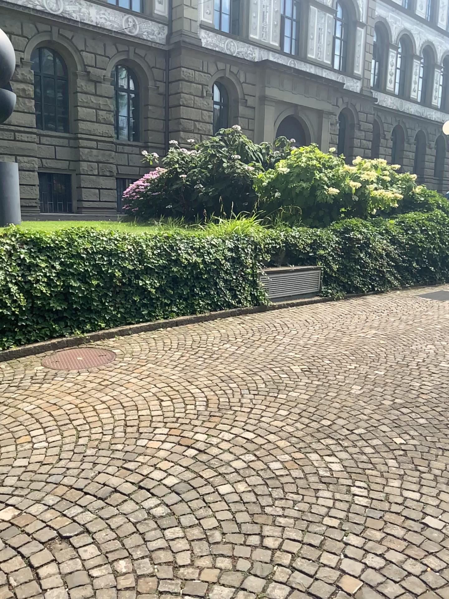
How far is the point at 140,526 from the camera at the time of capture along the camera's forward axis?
258 cm

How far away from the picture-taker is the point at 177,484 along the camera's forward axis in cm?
297

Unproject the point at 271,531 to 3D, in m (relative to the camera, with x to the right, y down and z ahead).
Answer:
(0.24, 1.22, 2.55)

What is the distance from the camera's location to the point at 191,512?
8.85ft

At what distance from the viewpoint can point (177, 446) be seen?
3434 millimetres

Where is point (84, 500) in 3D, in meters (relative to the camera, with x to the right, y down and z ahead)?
(-0.78, 1.16, 2.79)

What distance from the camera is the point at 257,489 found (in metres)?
2.94

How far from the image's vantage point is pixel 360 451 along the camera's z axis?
11.3ft

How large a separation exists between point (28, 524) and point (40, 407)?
160 cm

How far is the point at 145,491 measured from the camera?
288cm

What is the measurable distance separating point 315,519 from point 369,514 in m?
0.31

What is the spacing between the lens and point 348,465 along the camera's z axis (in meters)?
3.24

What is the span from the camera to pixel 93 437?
353cm

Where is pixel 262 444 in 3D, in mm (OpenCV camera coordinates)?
(270, 1068, 3523)
